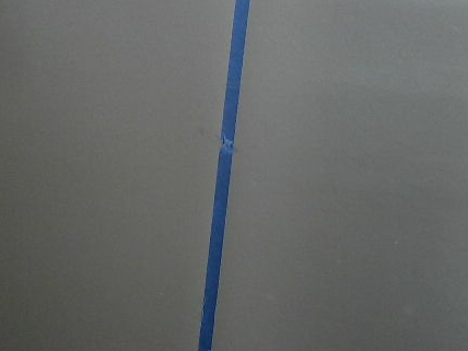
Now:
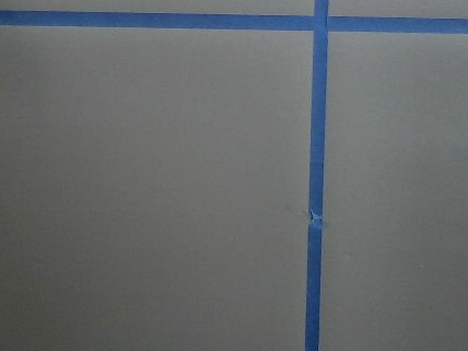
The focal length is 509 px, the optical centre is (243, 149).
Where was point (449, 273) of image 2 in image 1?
[349, 207]
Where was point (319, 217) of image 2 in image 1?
[231, 142]
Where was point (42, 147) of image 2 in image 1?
out of view
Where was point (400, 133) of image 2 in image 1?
[314, 69]
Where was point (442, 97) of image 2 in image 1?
[355, 39]
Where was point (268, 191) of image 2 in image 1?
[184, 113]
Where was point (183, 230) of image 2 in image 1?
[98, 143]
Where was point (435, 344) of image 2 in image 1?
[331, 274]
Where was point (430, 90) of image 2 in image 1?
[344, 30]
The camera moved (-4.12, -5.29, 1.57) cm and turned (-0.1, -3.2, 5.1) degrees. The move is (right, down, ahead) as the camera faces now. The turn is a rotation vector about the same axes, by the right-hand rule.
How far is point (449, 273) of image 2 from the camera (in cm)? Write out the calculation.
Match in image 1: (349, 207)
Lens distortion: small
Corrected for the turn = (349, 207) rotated by (0.1, 3.2, -5.1) degrees = (384, 196)
Disparity in y = 196 − 273 = -77 px
Pixels from centre = 196 − 149 = 47 px
Depth = (focal length × move down − pixels from centre × move ahead) ÷ disparity = (509 × (-5.29) − 47 × 1.57) ÷ (-77) = (-2692.61 − 73.79) ÷ (-77) = -2766.4 ÷ (-77) = 35.9 cm
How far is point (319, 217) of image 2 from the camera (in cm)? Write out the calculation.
Match in image 1: (231, 142)
Lens distortion: small
Corrected for the turn = (231, 142) rotated by (0.1, 3.2, -5.1) degrees = (259, 141)
Disparity in y = 141 − 217 = -76 px
Pixels from centre = 141 − 149 = -8 px
Depth = (focal length × move down − pixels from centre × move ahead) ÷ disparity = (509 × (-5.29) − (-8) × 1.57) ÷ (-76) = (-2692.61 − (-12.56)) ÷ (-76) = -2680.05 ÷ (-76) = 35.3 cm
